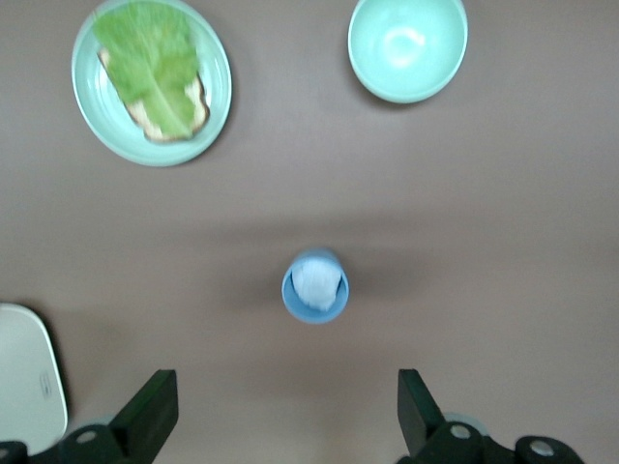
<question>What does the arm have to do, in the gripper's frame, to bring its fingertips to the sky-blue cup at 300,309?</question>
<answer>left 0.5 cm, down 5.6 cm and forward 29.9 cm</answer>
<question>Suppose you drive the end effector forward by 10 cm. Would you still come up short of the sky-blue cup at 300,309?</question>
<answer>yes</answer>
